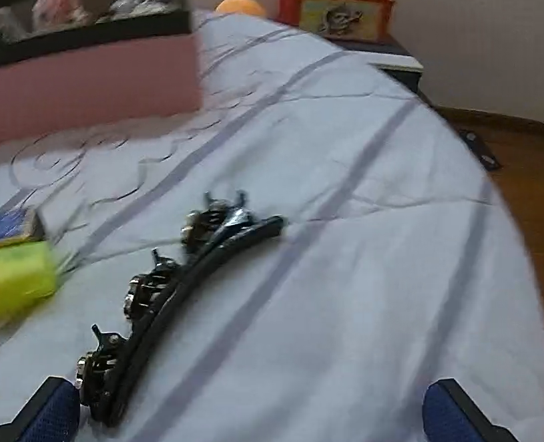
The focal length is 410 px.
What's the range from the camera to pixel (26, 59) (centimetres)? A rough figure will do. 17
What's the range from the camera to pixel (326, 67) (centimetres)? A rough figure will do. 26
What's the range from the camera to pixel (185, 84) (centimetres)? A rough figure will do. 21
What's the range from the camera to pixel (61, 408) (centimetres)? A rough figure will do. 9
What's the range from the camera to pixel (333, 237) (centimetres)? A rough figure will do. 15
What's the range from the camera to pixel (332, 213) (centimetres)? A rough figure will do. 16
